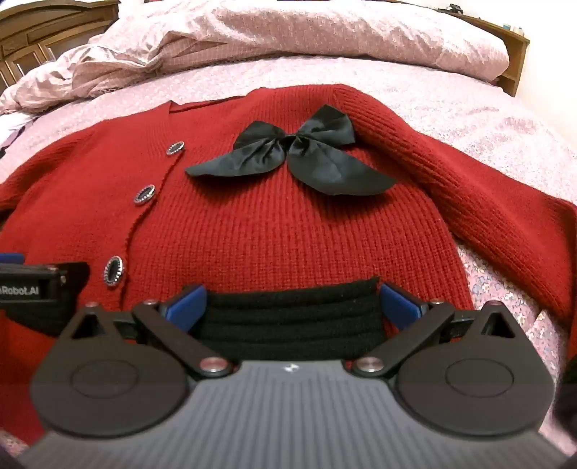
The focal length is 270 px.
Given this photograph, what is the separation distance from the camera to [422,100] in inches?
14.65

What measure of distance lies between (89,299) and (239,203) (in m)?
0.131

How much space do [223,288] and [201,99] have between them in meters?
0.366

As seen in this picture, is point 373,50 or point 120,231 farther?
point 373,50

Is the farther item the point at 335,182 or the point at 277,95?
the point at 277,95

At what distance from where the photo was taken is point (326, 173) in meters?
0.205

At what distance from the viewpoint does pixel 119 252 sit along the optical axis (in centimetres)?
15.5

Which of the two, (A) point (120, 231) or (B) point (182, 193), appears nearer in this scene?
(A) point (120, 231)

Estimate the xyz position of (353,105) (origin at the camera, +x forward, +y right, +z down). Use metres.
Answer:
(0.235, 0.059, -0.112)

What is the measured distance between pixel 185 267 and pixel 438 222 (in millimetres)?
165

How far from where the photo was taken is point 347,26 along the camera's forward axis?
519 mm

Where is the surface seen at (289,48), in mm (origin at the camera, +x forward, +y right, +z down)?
(570, -6, -435)

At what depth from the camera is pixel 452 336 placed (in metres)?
0.074

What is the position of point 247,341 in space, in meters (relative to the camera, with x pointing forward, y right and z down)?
(0.127, -0.023, 0.062)

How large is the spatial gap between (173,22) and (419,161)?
0.700m

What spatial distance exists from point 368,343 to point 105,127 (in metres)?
0.412

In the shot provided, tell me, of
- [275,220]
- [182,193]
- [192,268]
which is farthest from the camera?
[182,193]

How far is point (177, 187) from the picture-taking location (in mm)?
205

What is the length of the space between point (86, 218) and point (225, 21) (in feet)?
1.952

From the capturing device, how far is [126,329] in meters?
0.071

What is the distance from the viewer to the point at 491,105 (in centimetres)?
39.7

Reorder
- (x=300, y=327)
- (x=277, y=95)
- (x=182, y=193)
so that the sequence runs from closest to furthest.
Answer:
(x=300, y=327) < (x=182, y=193) < (x=277, y=95)

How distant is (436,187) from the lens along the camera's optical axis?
0.175 m
